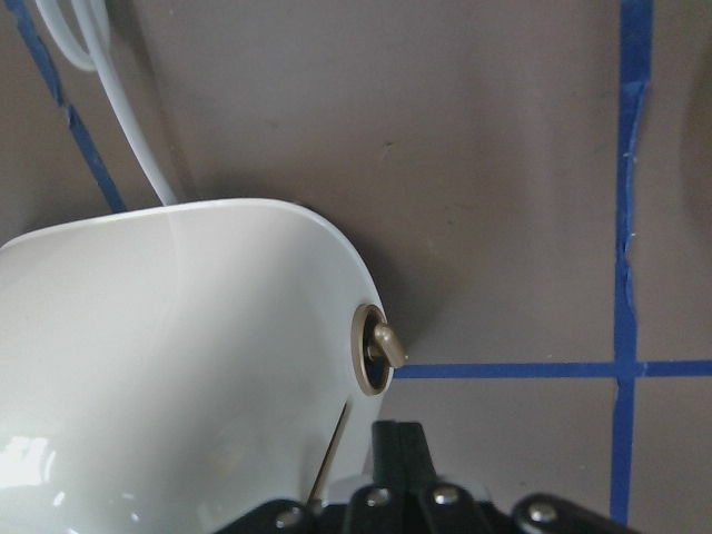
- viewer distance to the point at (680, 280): 0.222 m
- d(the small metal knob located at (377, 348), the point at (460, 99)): 0.105 m
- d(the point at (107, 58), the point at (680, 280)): 0.263 m
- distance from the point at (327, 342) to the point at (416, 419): 0.139 m
